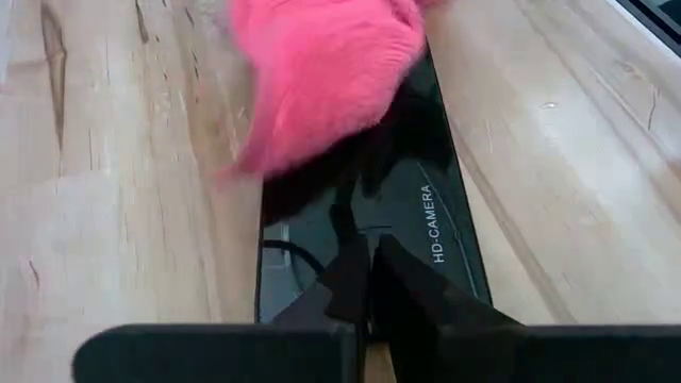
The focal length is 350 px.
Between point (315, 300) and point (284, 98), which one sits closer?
point (315, 300)

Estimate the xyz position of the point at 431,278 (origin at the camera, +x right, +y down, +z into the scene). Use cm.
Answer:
(2.0, 1.8, 7.7)

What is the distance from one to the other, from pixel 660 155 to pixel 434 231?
105mm

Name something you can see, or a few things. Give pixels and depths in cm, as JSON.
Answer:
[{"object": "black smartphone", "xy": [426, 225], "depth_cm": 11.0}]

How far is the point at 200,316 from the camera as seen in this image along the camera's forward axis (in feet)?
0.335

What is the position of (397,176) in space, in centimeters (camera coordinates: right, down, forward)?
(1.8, -0.7, 11.8)

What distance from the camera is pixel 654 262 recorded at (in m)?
0.116

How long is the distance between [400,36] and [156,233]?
113 mm

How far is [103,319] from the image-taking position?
0.101 meters

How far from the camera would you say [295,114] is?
11.6cm

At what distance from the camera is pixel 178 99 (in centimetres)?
13.8

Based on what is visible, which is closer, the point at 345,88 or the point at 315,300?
the point at 315,300

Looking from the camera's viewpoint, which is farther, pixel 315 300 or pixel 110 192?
pixel 110 192

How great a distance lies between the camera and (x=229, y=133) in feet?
0.432

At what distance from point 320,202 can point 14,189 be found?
0.347 feet

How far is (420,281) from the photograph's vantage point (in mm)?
74

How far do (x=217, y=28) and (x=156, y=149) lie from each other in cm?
6.8

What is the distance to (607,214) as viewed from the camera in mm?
123
